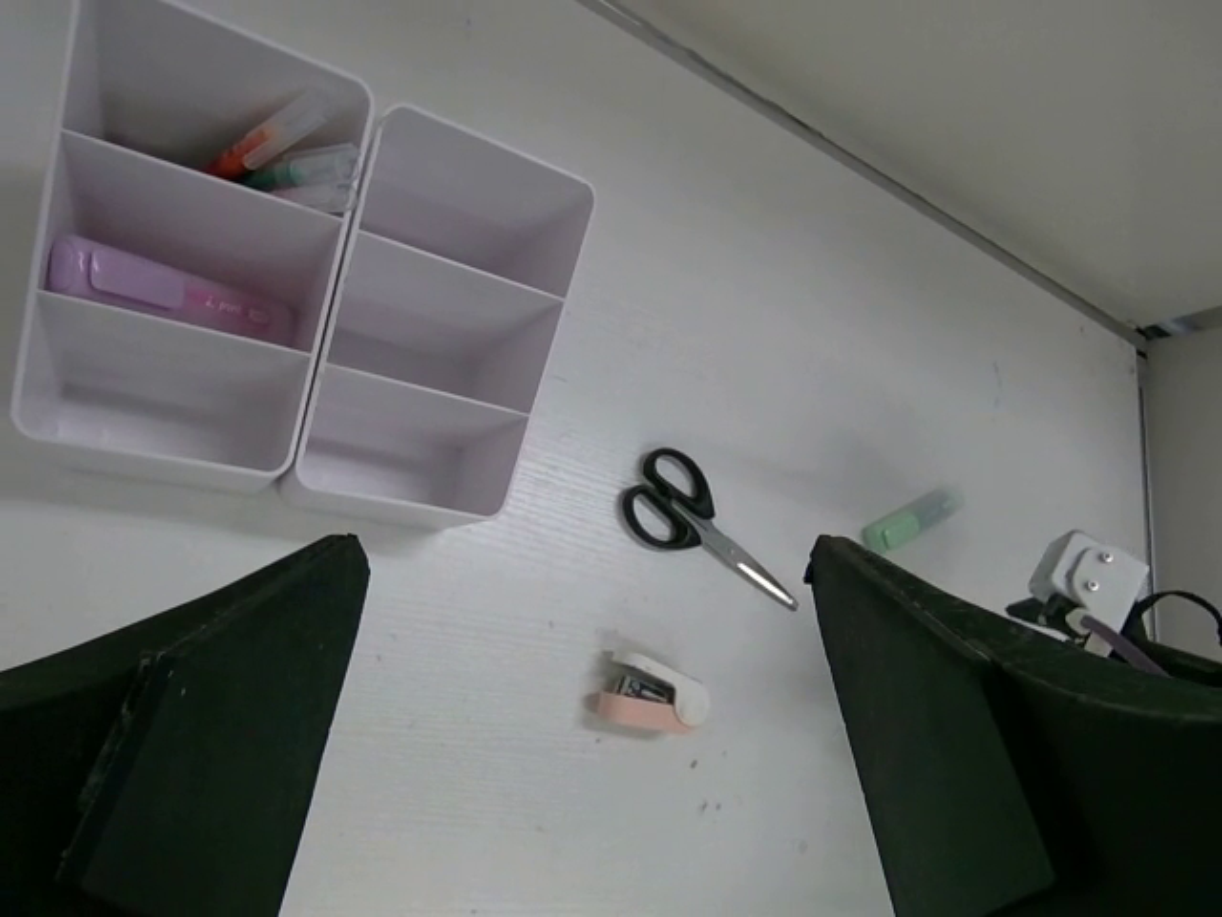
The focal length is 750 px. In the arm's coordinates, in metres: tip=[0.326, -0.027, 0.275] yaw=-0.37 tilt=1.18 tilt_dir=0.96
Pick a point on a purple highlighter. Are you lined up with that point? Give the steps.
Purple highlighter: pixel (96, 272)
Spot straight below the gripper: (340, 607)
Gap right in the image ≈ -0.110 m
Gap up in the image ≈ 0.112 m
Image right, in the arm's axes = (cos(yaw), sin(yaw)) = (cos(-0.37), sin(-0.37)) = (0.932, -0.362)
Image up, in the arm's axes = (-sin(yaw), cos(yaw)) = (0.362, 0.932)
Move = gap right * image right + gap up * image up = -0.110 * (0.932, -0.362) + 0.112 * (0.362, 0.932) = (-0.062, 0.144) m
Goal = tip + move = (0.326, -0.027) + (-0.062, 0.144) = (0.264, 0.117) m
Distance to move = sqrt((-0.062)^2 + 0.144^2) = 0.157 m
Lined up (within 0.02 m)? 0.157 >= 0.02, so no
